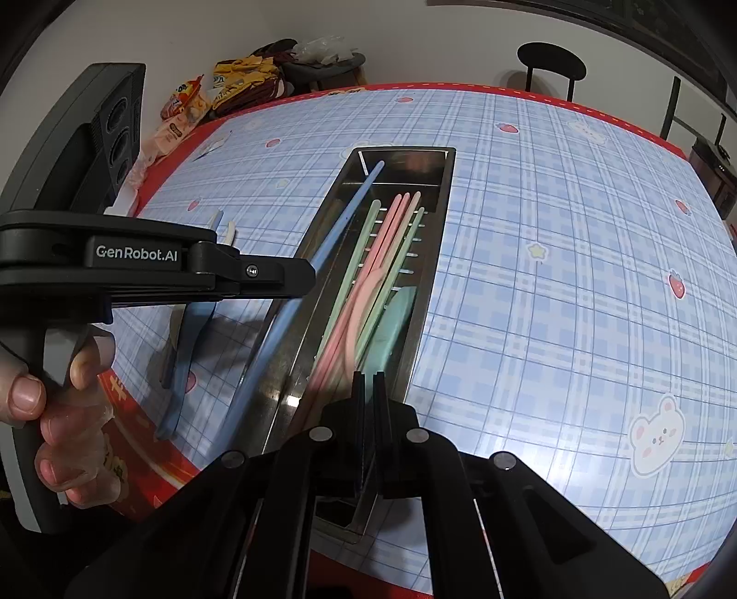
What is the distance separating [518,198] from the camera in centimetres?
21.9

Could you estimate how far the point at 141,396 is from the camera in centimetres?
21.8

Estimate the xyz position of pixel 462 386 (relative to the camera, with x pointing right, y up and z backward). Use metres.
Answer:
(0.059, -0.049, -0.162)

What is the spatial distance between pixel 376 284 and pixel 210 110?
951 millimetres

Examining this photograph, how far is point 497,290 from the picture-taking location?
18.5 cm

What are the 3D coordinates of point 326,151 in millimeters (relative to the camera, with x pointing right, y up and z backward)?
(-52, 200, -326)

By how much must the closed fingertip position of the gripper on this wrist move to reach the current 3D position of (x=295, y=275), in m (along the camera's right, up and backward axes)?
(-0.036, 0.052, -0.008)

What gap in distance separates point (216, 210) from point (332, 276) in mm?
231

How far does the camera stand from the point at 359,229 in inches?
9.36

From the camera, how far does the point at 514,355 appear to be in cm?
16.1

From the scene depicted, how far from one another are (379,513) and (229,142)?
629 mm

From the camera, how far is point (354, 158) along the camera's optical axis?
23.4 cm

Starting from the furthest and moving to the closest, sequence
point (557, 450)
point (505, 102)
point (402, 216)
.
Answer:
point (505, 102)
point (402, 216)
point (557, 450)

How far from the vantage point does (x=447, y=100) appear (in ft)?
1.122

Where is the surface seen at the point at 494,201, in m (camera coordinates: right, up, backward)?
(0.114, 0.095, -0.224)

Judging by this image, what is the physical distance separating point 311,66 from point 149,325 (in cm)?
103.4

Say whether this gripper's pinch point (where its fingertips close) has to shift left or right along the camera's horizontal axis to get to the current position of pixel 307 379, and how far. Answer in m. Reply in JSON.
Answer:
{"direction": "left", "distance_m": 0.041}

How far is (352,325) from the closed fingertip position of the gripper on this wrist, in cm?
5.7

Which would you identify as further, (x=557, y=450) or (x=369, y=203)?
(x=369, y=203)

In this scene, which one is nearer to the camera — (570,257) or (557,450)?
(557,450)

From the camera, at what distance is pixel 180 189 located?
41.8cm

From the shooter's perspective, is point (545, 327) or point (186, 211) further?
point (186, 211)

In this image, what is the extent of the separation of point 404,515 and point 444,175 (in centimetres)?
23.4

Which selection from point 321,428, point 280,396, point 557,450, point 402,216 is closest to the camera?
point 321,428

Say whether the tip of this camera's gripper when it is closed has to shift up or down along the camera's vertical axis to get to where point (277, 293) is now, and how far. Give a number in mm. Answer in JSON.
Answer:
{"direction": "up", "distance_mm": 43}

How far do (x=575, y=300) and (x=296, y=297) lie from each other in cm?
18.8

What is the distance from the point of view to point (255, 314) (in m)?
0.226
